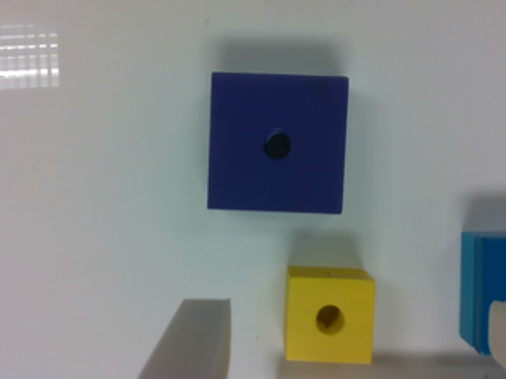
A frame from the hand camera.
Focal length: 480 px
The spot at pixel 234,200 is 0.028 meters above the tabletop.
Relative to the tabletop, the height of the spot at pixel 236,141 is 0.027 meters.
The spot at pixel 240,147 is 0.027 meters above the tabletop.
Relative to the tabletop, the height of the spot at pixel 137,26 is 0.000 meters.
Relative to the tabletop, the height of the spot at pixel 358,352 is 0.029 meters.
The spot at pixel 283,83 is 0.028 meters above the tabletop.
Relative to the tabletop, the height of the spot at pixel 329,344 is 0.029 meters.
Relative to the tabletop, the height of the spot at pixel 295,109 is 0.027 meters.
